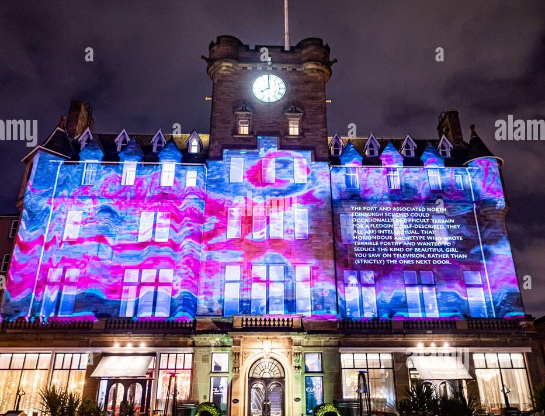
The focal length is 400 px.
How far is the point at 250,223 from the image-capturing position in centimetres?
2856

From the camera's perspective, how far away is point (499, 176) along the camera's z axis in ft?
103

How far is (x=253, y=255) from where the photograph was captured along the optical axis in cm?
2764

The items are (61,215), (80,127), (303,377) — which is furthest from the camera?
(80,127)

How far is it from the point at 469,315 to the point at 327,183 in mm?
13343

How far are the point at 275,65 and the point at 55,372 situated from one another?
90.9 feet

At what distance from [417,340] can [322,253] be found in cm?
817

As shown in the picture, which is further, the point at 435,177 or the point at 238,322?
the point at 435,177

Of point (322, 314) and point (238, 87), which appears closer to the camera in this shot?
point (322, 314)

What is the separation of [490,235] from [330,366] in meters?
15.3

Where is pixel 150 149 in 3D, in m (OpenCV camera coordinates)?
(-9.85, -4.66, 32.76)

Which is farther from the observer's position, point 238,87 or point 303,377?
point 238,87

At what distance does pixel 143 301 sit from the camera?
87.6ft

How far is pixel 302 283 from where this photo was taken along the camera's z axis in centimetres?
2702

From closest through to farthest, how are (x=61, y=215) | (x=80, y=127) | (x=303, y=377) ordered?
1. (x=303, y=377)
2. (x=61, y=215)
3. (x=80, y=127)

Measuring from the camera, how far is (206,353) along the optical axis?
2445 centimetres

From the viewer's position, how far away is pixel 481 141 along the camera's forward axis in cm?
3294

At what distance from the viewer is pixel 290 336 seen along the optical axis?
24.3 metres

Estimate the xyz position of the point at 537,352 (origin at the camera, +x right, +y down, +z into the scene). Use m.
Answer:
(16.99, 9.27, 25.67)

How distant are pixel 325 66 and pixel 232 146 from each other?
35.1 feet

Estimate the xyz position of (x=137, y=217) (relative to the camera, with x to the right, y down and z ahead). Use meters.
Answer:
(-9.70, 0.66, 28.88)

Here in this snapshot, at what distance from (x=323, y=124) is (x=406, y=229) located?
1036cm

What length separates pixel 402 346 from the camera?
82.9ft
